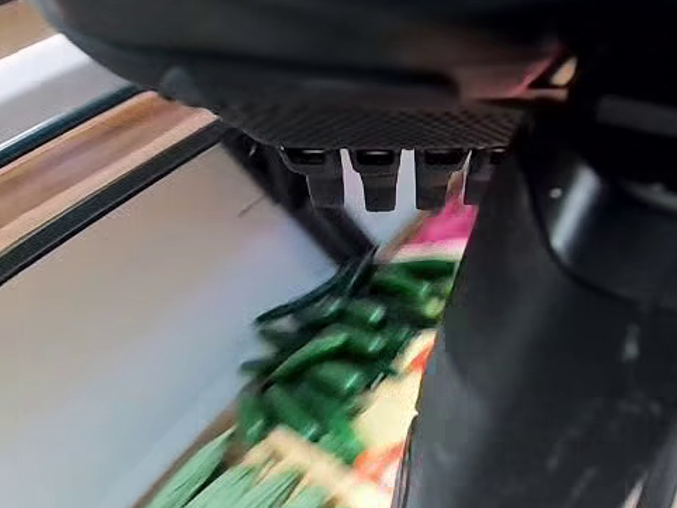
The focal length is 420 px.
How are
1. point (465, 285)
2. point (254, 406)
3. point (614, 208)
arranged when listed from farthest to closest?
point (254, 406) > point (465, 285) > point (614, 208)

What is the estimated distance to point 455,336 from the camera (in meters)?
0.063

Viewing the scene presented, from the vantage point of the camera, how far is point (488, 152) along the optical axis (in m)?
0.099

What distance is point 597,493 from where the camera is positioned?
57 millimetres

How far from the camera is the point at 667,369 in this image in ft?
0.147

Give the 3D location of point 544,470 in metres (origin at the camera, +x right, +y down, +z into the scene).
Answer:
(0.029, 0.031, 0.058)

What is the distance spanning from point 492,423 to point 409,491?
0.117ft

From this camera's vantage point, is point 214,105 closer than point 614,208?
No

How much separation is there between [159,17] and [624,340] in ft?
0.204

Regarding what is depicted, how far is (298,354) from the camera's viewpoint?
0.689 m

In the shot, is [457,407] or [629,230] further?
[457,407]

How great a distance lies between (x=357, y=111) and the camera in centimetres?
6.4

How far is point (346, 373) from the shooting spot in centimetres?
59.8

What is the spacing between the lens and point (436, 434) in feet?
0.226

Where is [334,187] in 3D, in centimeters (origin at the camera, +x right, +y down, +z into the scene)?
(-0.1, -2.4, 15.8)

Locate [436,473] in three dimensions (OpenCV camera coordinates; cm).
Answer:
(1.7, 3.7, 7.1)

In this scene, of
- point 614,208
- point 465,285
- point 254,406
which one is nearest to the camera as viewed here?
point 614,208

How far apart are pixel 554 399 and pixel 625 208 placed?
0.086ft

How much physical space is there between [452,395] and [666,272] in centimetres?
3.5

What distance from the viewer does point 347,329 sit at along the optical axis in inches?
26.72

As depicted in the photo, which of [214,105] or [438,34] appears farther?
[214,105]

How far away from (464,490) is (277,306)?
791mm

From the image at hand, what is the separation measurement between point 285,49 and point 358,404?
1.749 feet
